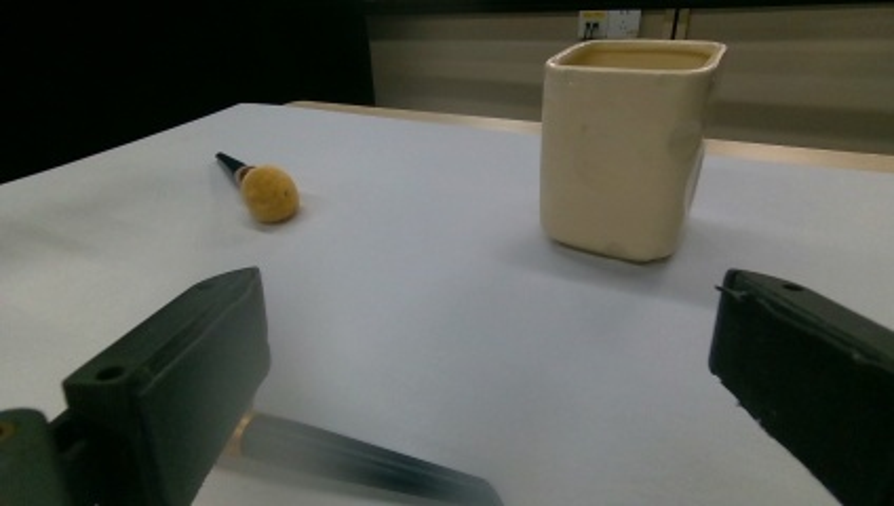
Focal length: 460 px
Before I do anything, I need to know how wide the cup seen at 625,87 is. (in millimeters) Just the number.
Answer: 79
